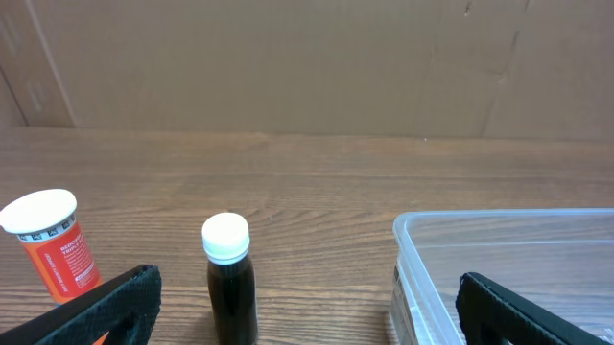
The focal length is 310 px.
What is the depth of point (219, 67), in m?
0.550
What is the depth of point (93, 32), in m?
0.515
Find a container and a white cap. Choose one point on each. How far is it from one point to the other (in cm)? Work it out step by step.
Container: at (540, 249), depth: about 26.2 cm
White cap: at (224, 226), depth: about 20.1 cm
Offset in the image plane: about 25.3 cm
Depth offset = 26.2 - 20.1 = 6.1 cm
Total distance = sqrt(offset in the image plane^2 + depth offset^2) = sqrt(25.3^2 + 6.1^2) = 26.0 cm
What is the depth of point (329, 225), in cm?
37.7
